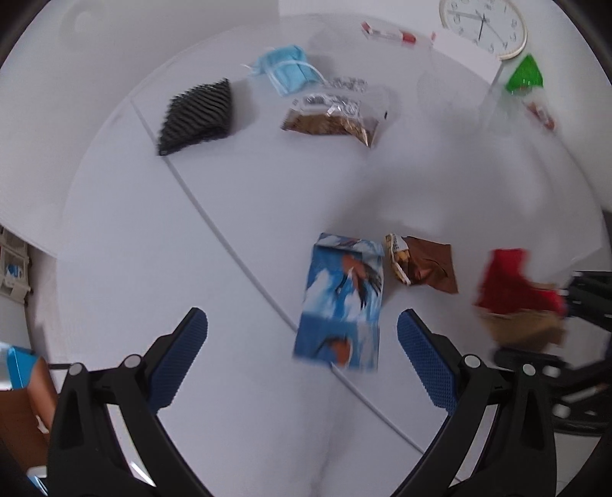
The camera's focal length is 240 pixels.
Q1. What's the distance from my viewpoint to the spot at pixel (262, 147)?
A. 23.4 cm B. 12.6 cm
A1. A.

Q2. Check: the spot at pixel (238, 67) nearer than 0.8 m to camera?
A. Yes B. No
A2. A.

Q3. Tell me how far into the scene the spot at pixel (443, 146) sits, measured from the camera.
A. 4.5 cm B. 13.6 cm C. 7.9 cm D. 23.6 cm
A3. D.

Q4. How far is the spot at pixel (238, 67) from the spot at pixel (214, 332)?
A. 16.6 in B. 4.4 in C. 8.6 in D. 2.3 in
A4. A.

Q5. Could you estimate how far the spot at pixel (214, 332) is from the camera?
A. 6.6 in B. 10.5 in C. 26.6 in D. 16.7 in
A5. A.

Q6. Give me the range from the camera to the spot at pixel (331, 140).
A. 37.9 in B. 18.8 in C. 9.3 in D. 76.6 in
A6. C.

